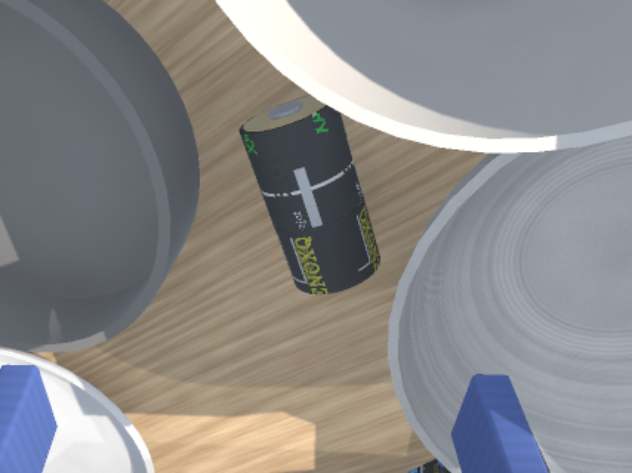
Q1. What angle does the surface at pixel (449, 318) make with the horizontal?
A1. 53 degrees.

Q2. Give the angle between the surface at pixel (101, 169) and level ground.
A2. 0 degrees.

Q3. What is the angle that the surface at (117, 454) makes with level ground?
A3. 0 degrees.

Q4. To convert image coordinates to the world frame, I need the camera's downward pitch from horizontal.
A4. 61 degrees.

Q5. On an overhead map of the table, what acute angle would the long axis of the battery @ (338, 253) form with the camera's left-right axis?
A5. 73 degrees.

